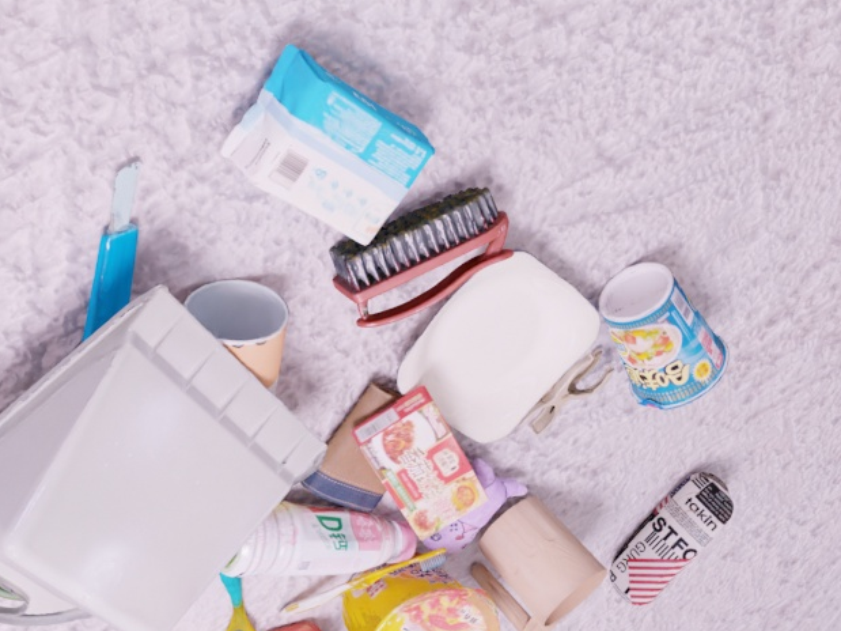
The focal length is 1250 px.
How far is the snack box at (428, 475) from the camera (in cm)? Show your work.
Edge pixels: (386, 407), (456, 522)
Real span across the line of sight ≈ 11.9 cm
Span in the image = √((456 - 386)² + (522 - 407)²) = 135 px
Distance = focal length · real span / span in the image = 1250 · 11.9 / 135 = 110.2 cm
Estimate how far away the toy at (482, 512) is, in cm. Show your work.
Edge pixels: (485, 460), (428, 548)
Real span across the line of sight ≈ 10.2 cm
Span in the image = √((485 - 428)² + (548 - 460)²) = 105 px
Distance = focal length · real span / span in the image = 1250 · 10.2 / 105 = 121.4 cm
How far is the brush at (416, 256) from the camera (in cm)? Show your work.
Edge pixels: (338, 291), (508, 219)
Real span across the line of sight ≈ 14.5 cm
Span in the image = √((508 - 338)² + (291 - 219)²) = 185 px
Distance = focal length · real span / span in the image = 1250 · 14.5 / 185 = 98.0 cm
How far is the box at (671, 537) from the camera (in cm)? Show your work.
Edge pixels: (721, 479), (616, 590)
Real span across the line of sight ≈ 16.7 cm
Span in the image = √((721 - 616)² + (590 - 479)²) = 153 px
Distance = focal length · real span / span in the image = 1250 · 16.7 / 153 = 136.4 cm
